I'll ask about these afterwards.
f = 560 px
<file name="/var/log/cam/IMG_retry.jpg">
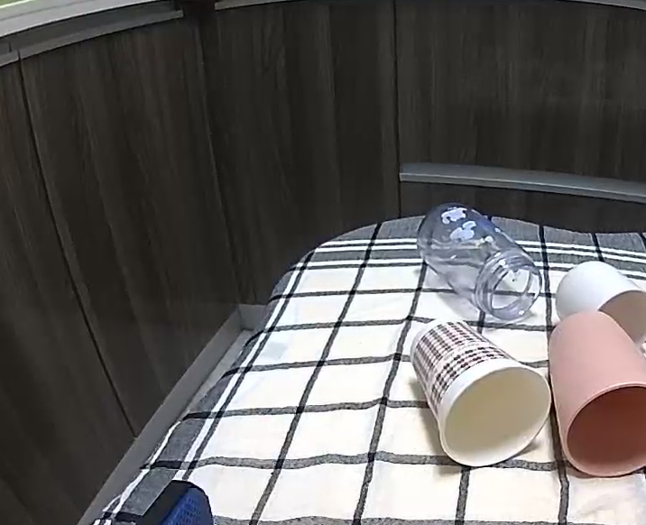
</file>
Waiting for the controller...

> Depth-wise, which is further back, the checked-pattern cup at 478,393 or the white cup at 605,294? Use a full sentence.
Out of the checked-pattern cup at 478,393 and the white cup at 605,294, the one further from the camera is the white cup.
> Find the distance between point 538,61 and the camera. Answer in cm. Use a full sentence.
The distance between the lens and point 538,61 is 82.7cm.
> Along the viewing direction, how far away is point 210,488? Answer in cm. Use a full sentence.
Measured from the camera, point 210,488 is 33.2cm away.
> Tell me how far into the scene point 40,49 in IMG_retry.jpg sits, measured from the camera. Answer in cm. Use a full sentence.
The camera sees point 40,49 in IMG_retry.jpg at a depth of 66.0cm.
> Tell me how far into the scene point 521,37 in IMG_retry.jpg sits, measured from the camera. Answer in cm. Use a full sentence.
Point 521,37 in IMG_retry.jpg is at a depth of 81.9cm.
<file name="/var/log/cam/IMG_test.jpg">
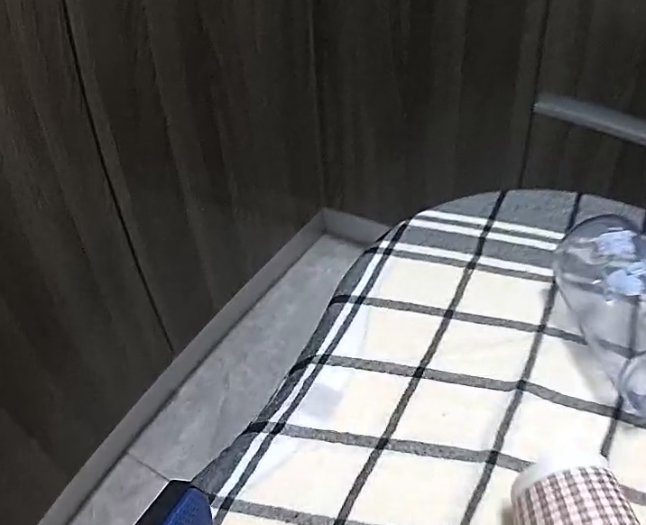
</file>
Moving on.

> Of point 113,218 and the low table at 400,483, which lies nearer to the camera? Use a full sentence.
The nearer to the camera, of point 113,218 and the low table at 400,483, is the low table at 400,483.
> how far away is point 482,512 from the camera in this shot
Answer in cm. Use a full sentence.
In camera coordinates, point 482,512 has a depth of 25.4cm.
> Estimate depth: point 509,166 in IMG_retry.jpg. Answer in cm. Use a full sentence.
The camera sees point 509,166 in IMG_retry.jpg at a depth of 93.4cm.
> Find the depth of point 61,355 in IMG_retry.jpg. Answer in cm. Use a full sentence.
Relative to the camera, point 61,355 in IMG_retry.jpg sits at a depth of 76.4cm.
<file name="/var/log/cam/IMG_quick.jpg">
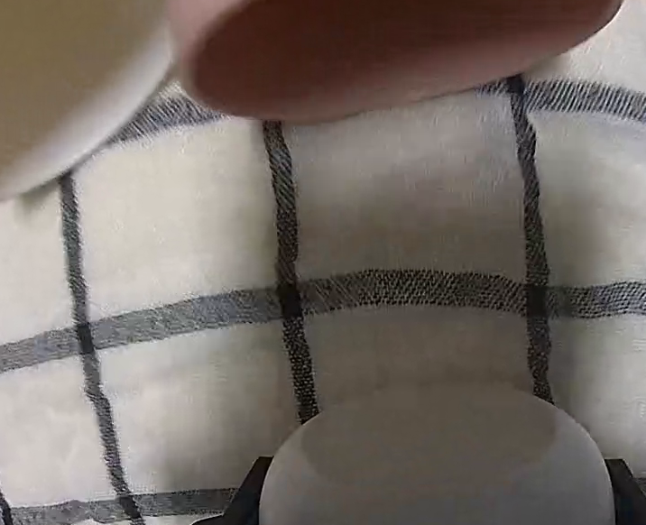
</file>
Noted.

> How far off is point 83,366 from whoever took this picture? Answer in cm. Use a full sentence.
In this image, the depth of point 83,366 is roughly 14.7cm.
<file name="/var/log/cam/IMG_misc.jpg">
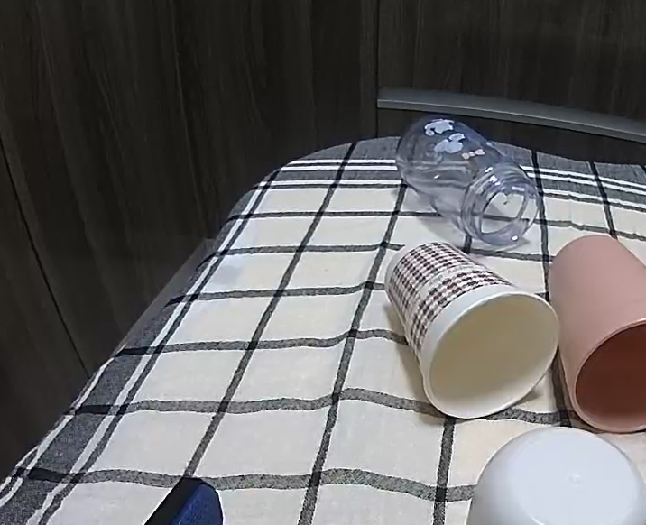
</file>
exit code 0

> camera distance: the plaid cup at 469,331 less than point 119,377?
Yes.
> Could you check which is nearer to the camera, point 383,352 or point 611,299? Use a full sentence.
Of point 383,352 and point 611,299, the camera is closer to point 611,299.
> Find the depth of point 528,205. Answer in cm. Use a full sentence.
Measured from the camera, point 528,205 is 38.2cm away.
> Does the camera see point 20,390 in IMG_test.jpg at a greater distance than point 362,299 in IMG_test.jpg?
Yes.
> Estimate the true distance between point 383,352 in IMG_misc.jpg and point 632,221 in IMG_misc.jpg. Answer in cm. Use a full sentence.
The straight-line distance between point 383,352 in IMG_misc.jpg and point 632,221 in IMG_misc.jpg is 27.5cm.
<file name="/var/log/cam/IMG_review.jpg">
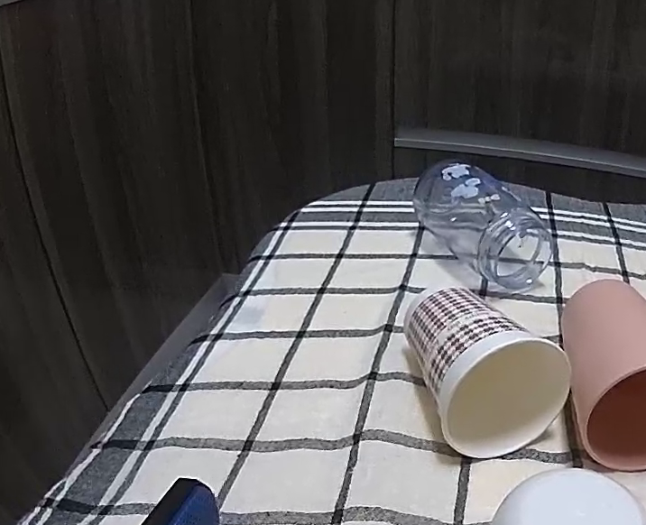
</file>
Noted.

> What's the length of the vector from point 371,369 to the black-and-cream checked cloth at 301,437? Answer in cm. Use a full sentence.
Going straight from point 371,369 to the black-and-cream checked cloth at 301,437 covers 7.1cm.
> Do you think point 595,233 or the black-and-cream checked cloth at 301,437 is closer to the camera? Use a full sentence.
Of point 595,233 and the black-and-cream checked cloth at 301,437, nearest the camera position is the black-and-cream checked cloth at 301,437.
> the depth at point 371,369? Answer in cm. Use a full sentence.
The distance from the camera to point 371,369 is 34.8cm.
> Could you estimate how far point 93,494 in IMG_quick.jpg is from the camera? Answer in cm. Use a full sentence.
In camera coordinates, point 93,494 in IMG_quick.jpg has a depth of 15.2cm.
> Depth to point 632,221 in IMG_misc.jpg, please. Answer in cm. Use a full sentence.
Point 632,221 in IMG_misc.jpg sits 43.1cm from the camera.
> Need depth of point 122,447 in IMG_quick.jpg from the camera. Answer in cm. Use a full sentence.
The depth at point 122,447 in IMG_quick.jpg is 14.8cm.
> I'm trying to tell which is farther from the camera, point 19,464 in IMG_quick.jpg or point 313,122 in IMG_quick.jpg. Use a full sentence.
Between point 19,464 in IMG_quick.jpg and point 313,122 in IMG_quick.jpg, the object deeper in the scene is point 19,464 in IMG_quick.jpg.
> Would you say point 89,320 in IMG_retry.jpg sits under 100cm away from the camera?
Yes.
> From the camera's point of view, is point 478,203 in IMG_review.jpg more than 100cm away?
No.
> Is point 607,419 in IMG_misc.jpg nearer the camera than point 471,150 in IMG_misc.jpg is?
Yes.
